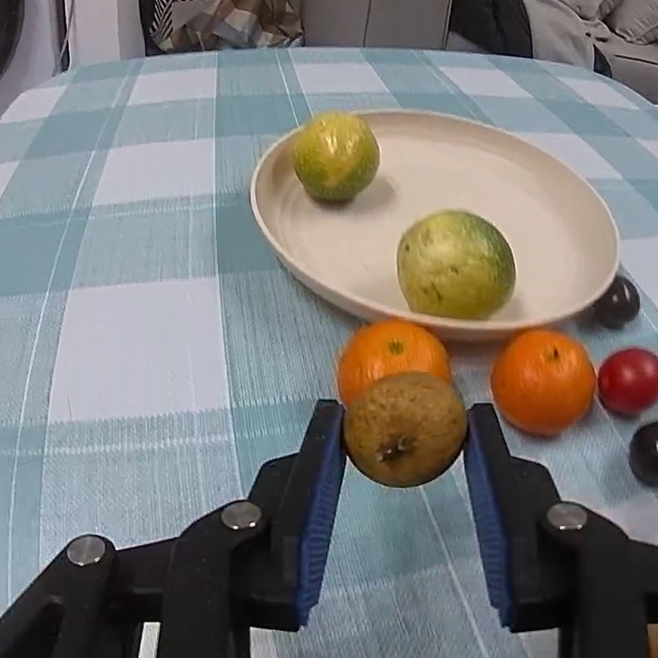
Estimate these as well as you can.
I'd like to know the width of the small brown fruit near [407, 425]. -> about 28 mm
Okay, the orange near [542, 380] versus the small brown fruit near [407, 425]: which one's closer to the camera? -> the small brown fruit
